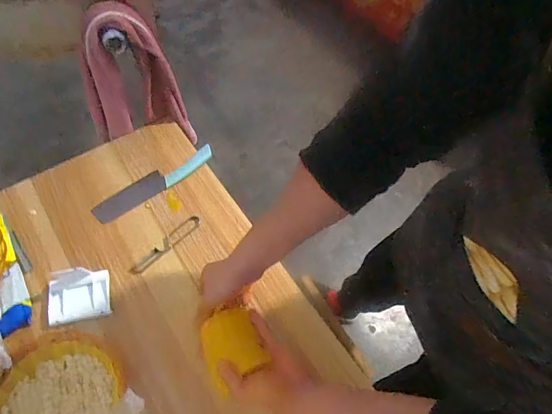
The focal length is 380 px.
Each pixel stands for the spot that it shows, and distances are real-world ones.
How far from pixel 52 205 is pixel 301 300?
513 millimetres

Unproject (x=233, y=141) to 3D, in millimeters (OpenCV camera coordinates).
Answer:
(-211, -320, 1835)

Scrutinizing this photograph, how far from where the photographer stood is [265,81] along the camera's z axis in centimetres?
194.4

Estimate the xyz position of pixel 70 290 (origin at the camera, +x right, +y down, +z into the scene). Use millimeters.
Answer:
(-358, 145, 626)

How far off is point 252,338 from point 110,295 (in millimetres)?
267

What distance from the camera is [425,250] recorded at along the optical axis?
0.798 meters

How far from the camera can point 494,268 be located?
323 mm

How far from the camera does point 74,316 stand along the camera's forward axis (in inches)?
23.98

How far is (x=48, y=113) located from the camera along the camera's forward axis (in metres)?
1.145

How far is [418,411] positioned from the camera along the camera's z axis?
1.269 feet

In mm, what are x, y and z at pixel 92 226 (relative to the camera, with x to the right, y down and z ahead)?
(-346, 37, 685)

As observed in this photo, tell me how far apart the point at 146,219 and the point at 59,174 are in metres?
0.216

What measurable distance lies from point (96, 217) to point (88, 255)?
0.079m

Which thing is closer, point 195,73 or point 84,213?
point 84,213

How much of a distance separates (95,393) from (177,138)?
0.547m

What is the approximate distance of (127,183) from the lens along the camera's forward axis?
76.5 cm

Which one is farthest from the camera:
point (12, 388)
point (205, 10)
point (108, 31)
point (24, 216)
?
point (205, 10)

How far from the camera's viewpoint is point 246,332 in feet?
1.910

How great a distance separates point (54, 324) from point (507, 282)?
2.062ft

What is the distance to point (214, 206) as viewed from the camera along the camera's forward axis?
0.748 m

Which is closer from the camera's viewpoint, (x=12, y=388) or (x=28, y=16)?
(x=12, y=388)

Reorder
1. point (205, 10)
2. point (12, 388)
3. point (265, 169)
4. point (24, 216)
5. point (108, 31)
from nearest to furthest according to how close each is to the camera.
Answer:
point (12, 388), point (108, 31), point (24, 216), point (265, 169), point (205, 10)

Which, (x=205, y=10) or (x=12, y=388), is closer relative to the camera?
(x=12, y=388)
